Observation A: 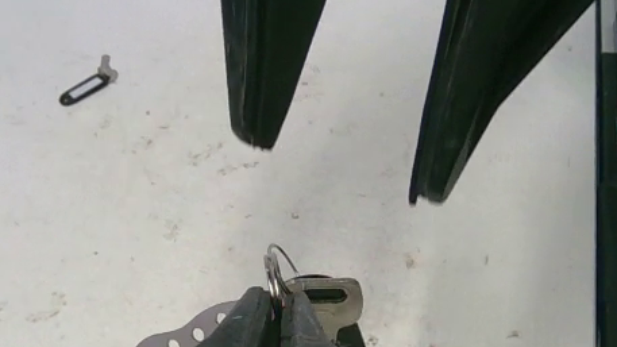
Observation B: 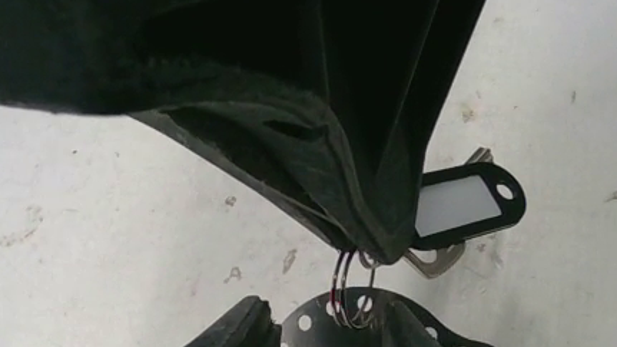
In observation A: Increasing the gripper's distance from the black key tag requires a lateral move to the right.
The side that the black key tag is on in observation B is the right.
